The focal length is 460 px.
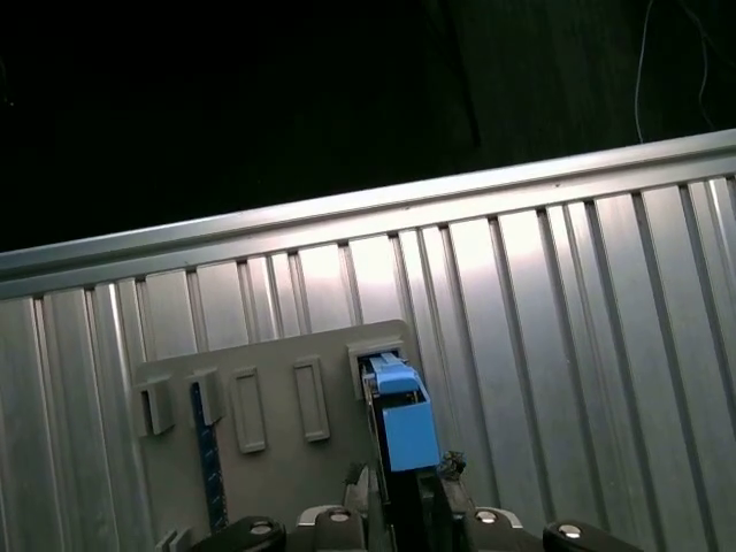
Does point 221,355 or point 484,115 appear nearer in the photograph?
point 221,355

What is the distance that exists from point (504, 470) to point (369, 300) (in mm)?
164

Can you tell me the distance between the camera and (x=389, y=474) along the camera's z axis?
0.191 m

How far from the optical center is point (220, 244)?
0.347 meters

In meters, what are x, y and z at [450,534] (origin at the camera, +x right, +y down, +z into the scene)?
(0.020, 0.063, 0.111)

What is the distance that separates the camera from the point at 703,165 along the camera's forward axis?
361 mm

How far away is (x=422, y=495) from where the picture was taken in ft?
0.628

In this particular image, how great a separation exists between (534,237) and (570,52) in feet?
3.398

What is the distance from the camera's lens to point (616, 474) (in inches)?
13.51

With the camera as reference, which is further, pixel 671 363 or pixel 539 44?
pixel 539 44

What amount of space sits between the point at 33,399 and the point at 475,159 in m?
1.011

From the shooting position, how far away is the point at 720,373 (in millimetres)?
349

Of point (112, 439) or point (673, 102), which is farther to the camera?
point (673, 102)

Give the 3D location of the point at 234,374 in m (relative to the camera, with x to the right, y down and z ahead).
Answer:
(-0.096, 0.067, 0.325)

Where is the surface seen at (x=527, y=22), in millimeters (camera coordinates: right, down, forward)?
(409, -661, 1154)

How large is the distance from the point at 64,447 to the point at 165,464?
0.253 ft

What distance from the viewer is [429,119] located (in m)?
1.124

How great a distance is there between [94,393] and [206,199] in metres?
0.848

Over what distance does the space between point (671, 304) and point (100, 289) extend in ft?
1.439

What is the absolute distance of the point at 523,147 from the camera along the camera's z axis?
43.99 inches

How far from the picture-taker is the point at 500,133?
44.11 inches
